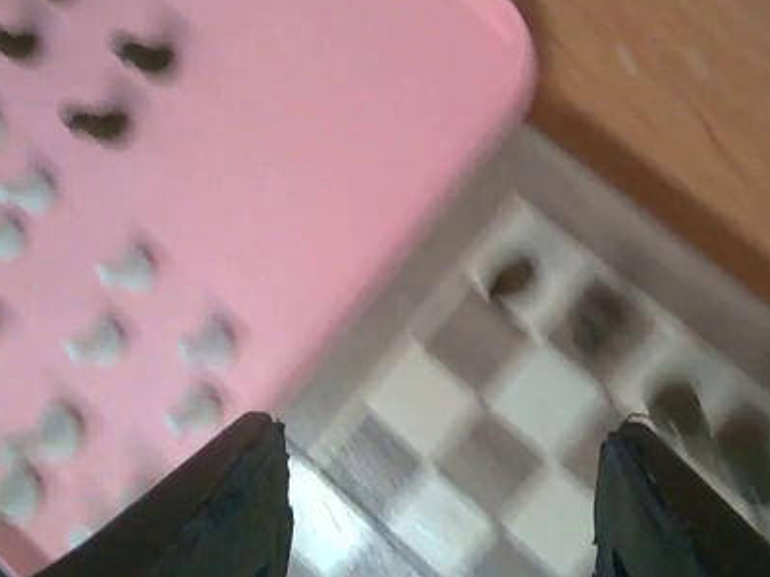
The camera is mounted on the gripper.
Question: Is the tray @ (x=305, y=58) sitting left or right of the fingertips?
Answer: left

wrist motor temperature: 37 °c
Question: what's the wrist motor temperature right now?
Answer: 37 °c

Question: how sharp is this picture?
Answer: pretty blurry, out of focus

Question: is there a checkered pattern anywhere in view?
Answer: yes, there is

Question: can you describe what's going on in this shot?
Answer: a pink tray holding small white and dark pieces sits next to a checkered board with a few dark pieces on it. there's a wooden surface in the top right corner, and two dark gripper fingers poke in from the bottom.

